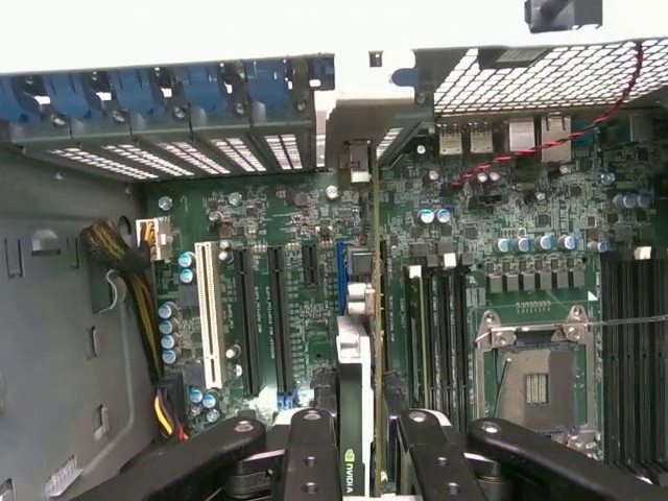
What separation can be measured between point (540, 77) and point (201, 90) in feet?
0.441

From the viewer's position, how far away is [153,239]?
0.728ft

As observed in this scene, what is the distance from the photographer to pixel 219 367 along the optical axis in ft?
0.777

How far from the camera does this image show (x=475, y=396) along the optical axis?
25.5 cm

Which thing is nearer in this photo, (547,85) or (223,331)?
(547,85)

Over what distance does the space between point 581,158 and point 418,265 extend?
0.412 feet

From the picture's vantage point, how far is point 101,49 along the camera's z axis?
9.5cm

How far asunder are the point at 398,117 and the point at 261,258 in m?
0.135

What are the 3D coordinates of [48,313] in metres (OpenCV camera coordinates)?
(-0.113, 0.023, 0.162)

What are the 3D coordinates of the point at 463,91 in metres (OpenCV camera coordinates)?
(0.057, -0.072, 0.179)

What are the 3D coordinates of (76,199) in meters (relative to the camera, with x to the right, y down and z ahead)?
(-0.116, -0.025, 0.184)

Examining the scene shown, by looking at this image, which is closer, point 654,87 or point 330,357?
point 654,87

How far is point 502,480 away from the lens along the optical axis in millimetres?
94

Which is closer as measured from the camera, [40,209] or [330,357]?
[40,209]

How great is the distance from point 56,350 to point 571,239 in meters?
0.272

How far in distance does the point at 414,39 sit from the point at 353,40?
0.015m

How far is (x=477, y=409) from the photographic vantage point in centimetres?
25.5

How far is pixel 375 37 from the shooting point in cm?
9.7

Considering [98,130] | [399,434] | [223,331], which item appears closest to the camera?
[399,434]

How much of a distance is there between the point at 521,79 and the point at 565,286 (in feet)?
0.445

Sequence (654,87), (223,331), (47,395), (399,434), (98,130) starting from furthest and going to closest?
1. (223,331)
2. (654,87)
3. (47,395)
4. (98,130)
5. (399,434)

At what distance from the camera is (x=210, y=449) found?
0.089 m

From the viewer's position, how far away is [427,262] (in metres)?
0.232
